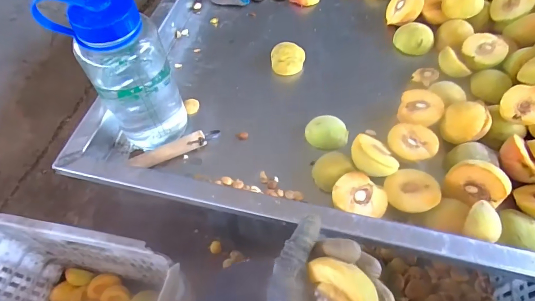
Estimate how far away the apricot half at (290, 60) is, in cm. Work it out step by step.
Edge pixels: (270, 58), (305, 58)
True span ≈ 5.8 cm
Span in pixels = 305 − 270 = 35 px
Focal length ≈ 360 px
Distance = focal length × true span ÷ span in pixels = 360 × 5.8 ÷ 35 = 59.7 cm
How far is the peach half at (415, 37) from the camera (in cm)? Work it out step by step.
Edge pixels: (392, 39), (434, 39)
True span ≈ 7.2 cm
Span in pixels = 434 − 392 = 42 px
Distance = focal length × true span ÷ span in pixels = 360 × 7.2 ÷ 42 = 61.7 cm
